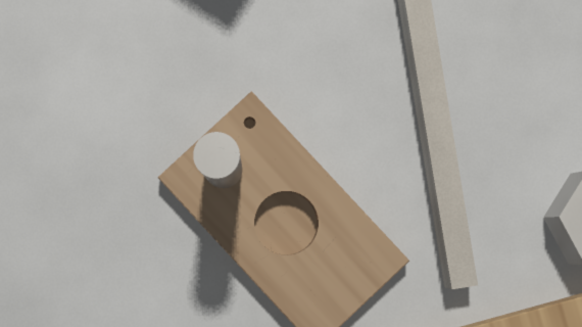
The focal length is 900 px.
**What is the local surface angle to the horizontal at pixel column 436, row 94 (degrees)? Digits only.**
0

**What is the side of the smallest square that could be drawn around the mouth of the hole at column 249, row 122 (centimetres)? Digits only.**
0.5

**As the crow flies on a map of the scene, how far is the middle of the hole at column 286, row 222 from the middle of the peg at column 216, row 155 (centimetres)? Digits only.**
3.4

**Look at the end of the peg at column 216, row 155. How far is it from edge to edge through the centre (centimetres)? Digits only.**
1.6

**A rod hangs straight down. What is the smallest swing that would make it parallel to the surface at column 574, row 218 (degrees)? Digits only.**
90

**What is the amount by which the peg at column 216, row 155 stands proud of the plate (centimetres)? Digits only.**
6.9

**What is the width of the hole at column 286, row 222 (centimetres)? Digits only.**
2.7

